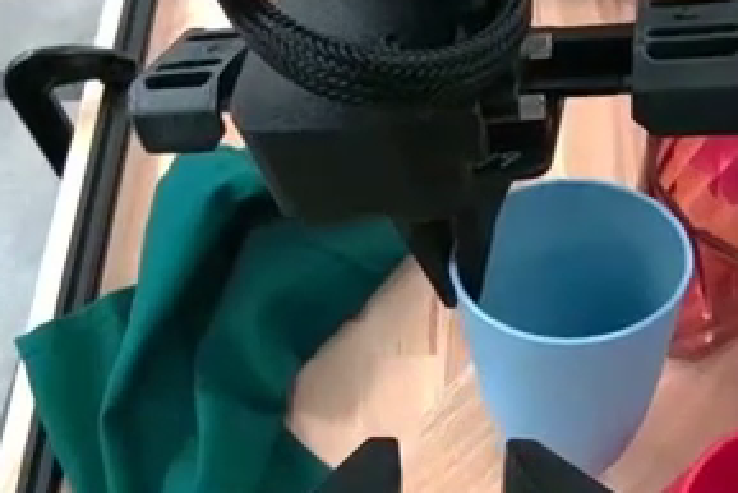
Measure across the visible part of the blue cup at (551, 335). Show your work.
Real size ≈ 10.8 cm
Opposite edges: (509, 437), (614, 185)
Size in the image = sqrt((614 - 509)^2 + (437 - 185)^2) = 273 px
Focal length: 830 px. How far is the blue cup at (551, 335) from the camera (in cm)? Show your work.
Distance from the camera = focal length * real size / size in the image = 830 * 10.8 / 273 = 32.8 cm
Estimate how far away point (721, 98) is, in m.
0.227
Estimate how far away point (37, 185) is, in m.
1.655
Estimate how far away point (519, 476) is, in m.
0.095
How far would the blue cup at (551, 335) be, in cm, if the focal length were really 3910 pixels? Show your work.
Distance from the camera = focal length * real size / size in the image = 3910 * 10.8 / 273 = 154.7 cm
